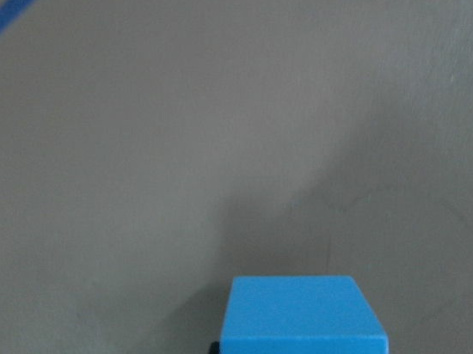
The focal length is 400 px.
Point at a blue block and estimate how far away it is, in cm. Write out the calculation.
Location: (276, 314)
Endpoints: (225, 314), (374, 314)
Apparent size = 374 − 225 = 149 px
Physical size ≈ 4.5 cm
Depth = focal length × physical size ÷ apparent size = 400 × 4.5 ÷ 149 = 12.1 cm
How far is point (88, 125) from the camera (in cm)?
19.6
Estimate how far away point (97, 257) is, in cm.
19.4
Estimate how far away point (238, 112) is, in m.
0.192
